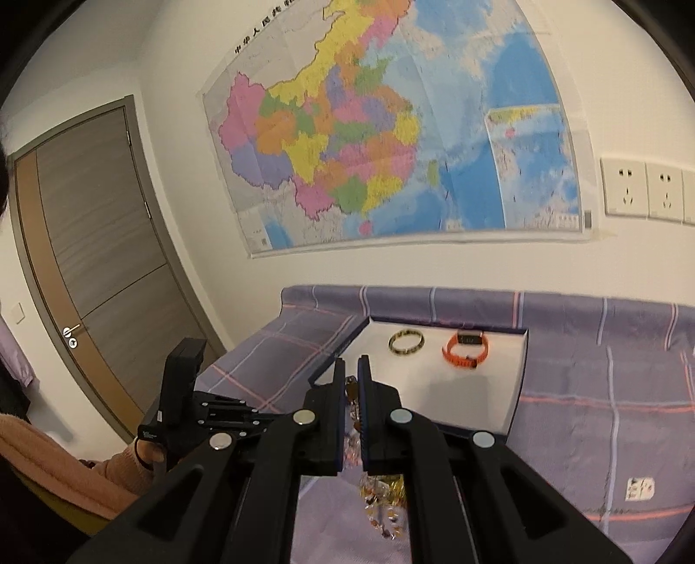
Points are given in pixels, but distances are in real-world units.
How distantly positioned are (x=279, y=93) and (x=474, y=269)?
1.875ft

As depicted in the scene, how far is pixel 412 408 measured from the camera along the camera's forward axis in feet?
1.073

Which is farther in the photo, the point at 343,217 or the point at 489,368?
the point at 343,217

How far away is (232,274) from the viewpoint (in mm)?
1050

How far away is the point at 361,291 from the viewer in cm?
60.8

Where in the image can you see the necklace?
[353, 393]

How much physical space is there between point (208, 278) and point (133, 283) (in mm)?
461

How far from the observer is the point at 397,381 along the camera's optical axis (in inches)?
14.99

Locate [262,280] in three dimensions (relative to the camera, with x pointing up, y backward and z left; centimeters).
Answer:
(6.9, -90.5, 30.3)

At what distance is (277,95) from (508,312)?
2.186 feet

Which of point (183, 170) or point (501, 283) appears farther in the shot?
point (183, 170)

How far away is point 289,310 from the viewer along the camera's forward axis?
734mm

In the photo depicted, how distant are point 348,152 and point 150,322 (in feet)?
4.539

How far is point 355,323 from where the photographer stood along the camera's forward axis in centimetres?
55.6

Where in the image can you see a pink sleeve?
[48, 464]

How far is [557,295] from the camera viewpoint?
0.345m

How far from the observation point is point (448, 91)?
29.3 cm

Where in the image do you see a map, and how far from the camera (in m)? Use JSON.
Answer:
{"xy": [391, 130], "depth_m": 0.387}

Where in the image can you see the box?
(517, 391)

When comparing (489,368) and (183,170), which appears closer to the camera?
(489,368)

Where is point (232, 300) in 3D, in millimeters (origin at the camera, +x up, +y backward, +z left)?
(-5, -1181, 550)
